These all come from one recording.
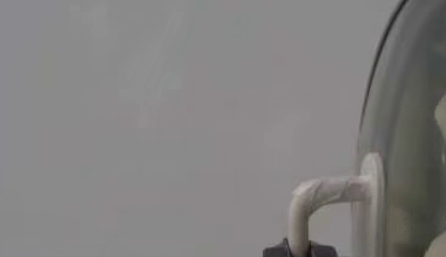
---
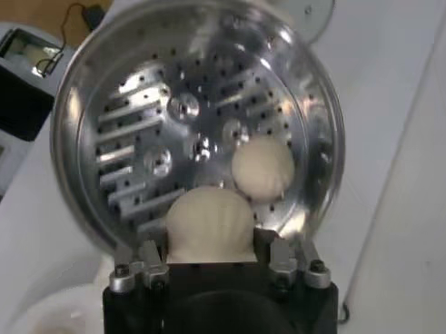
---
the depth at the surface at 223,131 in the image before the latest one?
Approx. 55.2 cm.
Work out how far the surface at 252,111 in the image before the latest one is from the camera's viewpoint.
Approx. 55.5 cm.
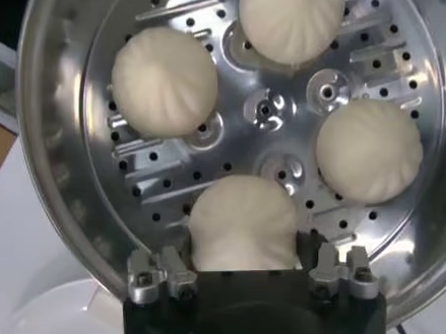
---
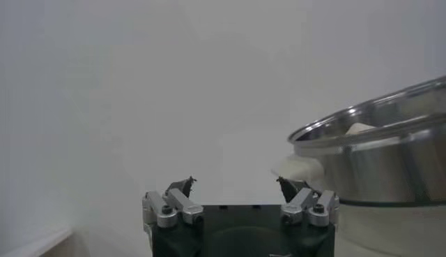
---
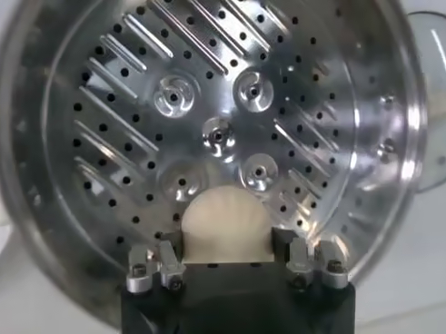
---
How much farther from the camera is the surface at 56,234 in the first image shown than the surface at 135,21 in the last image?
29.5 cm.
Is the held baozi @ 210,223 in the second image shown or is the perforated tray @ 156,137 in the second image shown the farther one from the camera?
The perforated tray.
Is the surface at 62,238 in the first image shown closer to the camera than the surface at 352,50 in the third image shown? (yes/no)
No.
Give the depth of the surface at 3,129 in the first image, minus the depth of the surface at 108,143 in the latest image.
31.8 cm.
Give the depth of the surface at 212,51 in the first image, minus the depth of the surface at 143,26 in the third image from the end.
31.4 cm.
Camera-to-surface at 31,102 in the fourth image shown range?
Approx. 62.3 cm.
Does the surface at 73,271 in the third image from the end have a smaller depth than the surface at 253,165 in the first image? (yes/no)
Yes.
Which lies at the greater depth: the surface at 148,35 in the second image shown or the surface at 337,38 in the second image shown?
The surface at 337,38 in the second image shown.
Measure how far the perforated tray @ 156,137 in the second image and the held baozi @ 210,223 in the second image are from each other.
Approx. 17.1 cm.
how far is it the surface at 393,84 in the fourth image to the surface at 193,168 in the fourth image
Approx. 61.1 cm.
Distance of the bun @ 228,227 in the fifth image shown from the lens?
Approx. 22.3 cm.
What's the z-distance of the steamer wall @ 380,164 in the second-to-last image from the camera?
Approx. 22.2 cm.
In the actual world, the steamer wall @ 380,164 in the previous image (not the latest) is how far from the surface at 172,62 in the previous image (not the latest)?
Approx. 54.7 cm.
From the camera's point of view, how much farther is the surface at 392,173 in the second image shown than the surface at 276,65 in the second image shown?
Approx. 21.8 cm.
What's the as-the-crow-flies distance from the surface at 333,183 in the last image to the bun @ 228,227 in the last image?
Approx. 13.4 cm.
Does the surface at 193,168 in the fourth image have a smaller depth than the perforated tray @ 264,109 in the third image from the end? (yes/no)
No.
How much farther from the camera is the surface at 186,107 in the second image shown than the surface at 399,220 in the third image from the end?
12.3 cm.
